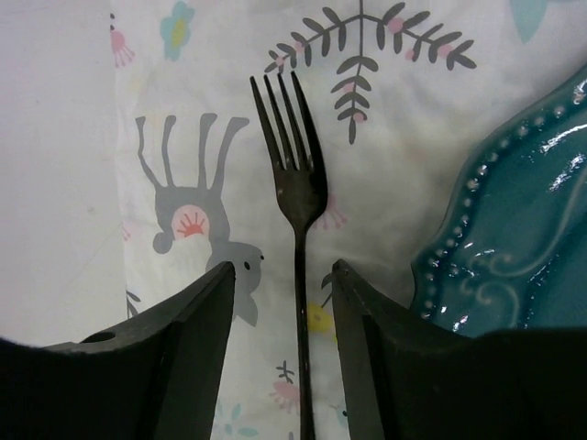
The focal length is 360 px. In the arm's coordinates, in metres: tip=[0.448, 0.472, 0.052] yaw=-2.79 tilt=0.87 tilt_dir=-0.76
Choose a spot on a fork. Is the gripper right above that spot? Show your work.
Fork: at (300, 179)
Where the gripper would land: (294, 263)
Offset right in the image: about 0.005 m
Offset up in the image: about 0.037 m
Image right, in the arm's axes = (cos(yaw), sin(yaw)) = (cos(-2.79), sin(-2.79)) = (-0.939, -0.344)
Image up, in the arm's axes = (-sin(yaw), cos(yaw)) = (0.344, -0.939)
Move = offset right * image right + offset up * image up = 0.005 * (-0.939, -0.344) + 0.037 * (0.344, -0.939) = (0.008, -0.036) m
New position = tip + move = (0.448, 0.472) + (0.008, -0.036) = (0.456, 0.436) m
Length of the move = sqrt(0.008^2 + (-0.036)^2) = 0.037 m
Lined up (within 0.02 m)? 0.037 >= 0.02, so no
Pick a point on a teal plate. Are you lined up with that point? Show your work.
Teal plate: at (504, 261)
Where the gripper would land: (294, 263)
Offset right in the image: about 0.078 m
Offset up in the image: about 0.011 m
Image right, in the arm's axes = (cos(yaw), sin(yaw)) = (cos(-2.79), sin(-2.79)) = (-0.939, -0.344)
Image up, in the arm's axes = (-sin(yaw), cos(yaw)) = (0.344, -0.939)
Move = offset right * image right + offset up * image up = 0.078 * (-0.939, -0.344) + 0.011 * (0.344, -0.939) = (-0.069, -0.037) m
New position = tip + move = (0.448, 0.472) + (-0.069, -0.037) = (0.379, 0.435) m
Length of the move = sqrt((-0.069)^2 + (-0.037)^2) = 0.078 m
Lined up (within 0.02 m)? 0.078 >= 0.02, so no
